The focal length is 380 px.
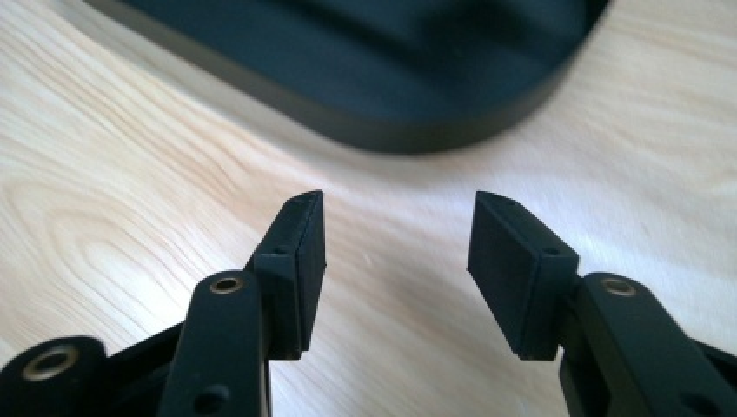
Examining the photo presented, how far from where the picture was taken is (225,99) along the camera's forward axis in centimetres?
17.1

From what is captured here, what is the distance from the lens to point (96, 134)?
0.570 feet

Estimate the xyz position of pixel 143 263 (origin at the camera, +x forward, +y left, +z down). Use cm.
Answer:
(15.3, 9.2, 2.2)

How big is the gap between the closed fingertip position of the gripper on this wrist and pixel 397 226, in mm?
34

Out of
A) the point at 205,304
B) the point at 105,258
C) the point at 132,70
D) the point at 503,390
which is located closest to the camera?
the point at 205,304

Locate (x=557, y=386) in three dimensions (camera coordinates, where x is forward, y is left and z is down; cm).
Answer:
(12.4, -6.3, 5.9)

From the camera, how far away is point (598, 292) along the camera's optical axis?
0.214 ft

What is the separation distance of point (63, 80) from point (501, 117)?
207 mm

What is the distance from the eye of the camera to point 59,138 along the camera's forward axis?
6.90 inches

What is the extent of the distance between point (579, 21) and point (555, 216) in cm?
8.8

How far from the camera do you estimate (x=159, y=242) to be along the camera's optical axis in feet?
0.509

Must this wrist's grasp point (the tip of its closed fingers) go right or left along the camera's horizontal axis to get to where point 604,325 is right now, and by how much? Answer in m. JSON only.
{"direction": "right", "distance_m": 0.028}

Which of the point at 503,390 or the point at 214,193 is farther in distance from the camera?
the point at 214,193

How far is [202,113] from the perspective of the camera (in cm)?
17.0

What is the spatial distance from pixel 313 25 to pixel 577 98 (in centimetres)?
12.0

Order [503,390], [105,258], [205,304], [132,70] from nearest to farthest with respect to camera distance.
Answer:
[205,304], [503,390], [105,258], [132,70]

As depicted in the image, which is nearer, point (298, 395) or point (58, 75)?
point (298, 395)

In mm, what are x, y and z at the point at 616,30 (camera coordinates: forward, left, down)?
(159, -106, -76)

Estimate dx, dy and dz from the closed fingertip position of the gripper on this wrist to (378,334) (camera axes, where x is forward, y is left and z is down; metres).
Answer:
(0.023, 0.005, 0.039)

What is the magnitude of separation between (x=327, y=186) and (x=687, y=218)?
133mm

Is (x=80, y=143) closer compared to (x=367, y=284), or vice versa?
(x=367, y=284)

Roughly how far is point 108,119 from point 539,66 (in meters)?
0.195

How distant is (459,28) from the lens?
0.549ft

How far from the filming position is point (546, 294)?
0.072 m

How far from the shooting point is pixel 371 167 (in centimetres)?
15.4

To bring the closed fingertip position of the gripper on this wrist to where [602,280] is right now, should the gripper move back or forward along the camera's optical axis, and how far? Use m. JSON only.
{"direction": "back", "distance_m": 0.044}

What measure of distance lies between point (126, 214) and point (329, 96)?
10.1 cm
